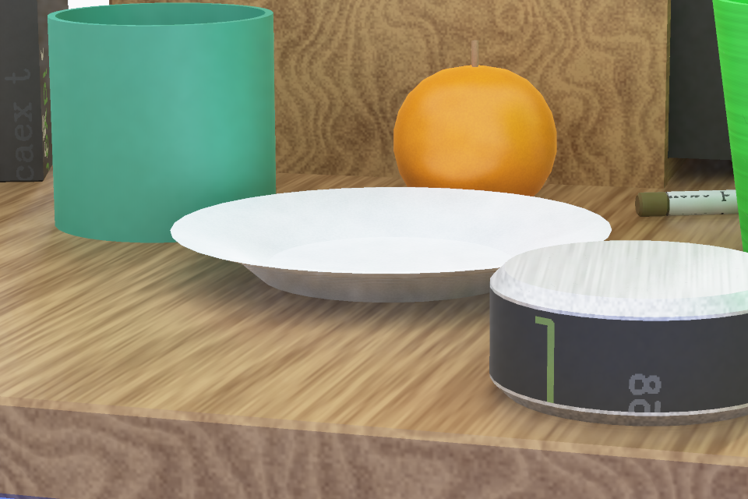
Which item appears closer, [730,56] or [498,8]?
[730,56]

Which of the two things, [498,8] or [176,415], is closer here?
[176,415]

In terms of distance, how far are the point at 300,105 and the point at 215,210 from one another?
171mm

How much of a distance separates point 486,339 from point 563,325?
3.85 inches

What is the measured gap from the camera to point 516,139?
2.838ft

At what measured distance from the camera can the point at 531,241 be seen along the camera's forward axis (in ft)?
2.65

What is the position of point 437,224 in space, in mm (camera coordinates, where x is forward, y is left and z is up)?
(842, -24, 9)

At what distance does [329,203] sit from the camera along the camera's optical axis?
85.4cm

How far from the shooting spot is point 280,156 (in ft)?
3.27

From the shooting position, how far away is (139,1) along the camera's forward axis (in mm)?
1000

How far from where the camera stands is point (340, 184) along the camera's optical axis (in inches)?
38.17

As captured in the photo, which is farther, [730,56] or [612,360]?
[730,56]

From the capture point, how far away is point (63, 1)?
3.558ft

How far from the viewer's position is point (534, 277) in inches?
24.72

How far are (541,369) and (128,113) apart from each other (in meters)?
0.28

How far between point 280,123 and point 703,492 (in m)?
0.44

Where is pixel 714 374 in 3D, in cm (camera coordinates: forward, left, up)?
(60.4, -9.1, -3.3)
